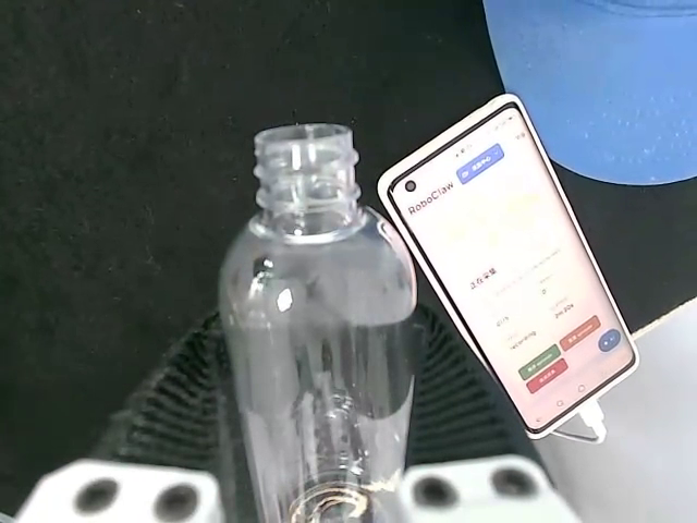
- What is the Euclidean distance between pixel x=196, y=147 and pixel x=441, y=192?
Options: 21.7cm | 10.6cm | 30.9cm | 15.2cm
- 10.6cm
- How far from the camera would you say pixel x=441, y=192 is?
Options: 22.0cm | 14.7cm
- 22.0cm
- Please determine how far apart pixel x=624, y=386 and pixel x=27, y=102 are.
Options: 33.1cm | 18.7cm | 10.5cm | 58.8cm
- 33.1cm
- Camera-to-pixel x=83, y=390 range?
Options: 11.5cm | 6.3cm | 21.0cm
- 21.0cm
